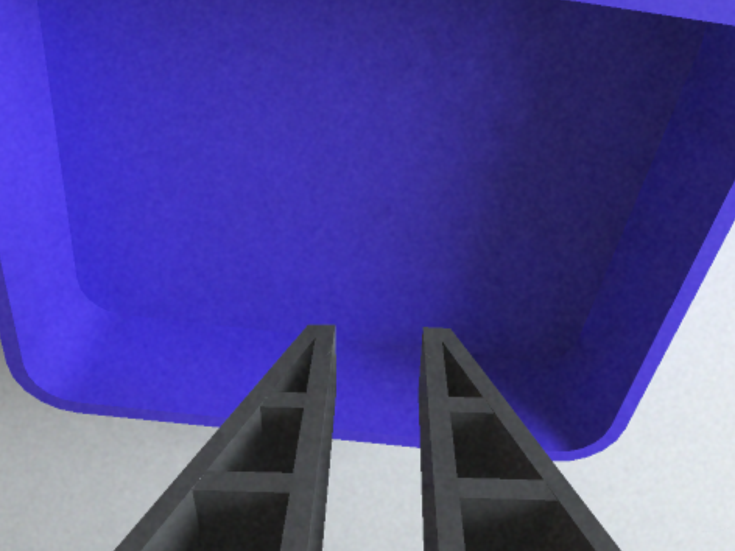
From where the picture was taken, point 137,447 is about 24 cm away.
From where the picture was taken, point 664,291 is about 16 cm away.
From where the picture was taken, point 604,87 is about 16 cm away.
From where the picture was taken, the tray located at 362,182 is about 18 cm away.
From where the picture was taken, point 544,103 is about 16 cm away.
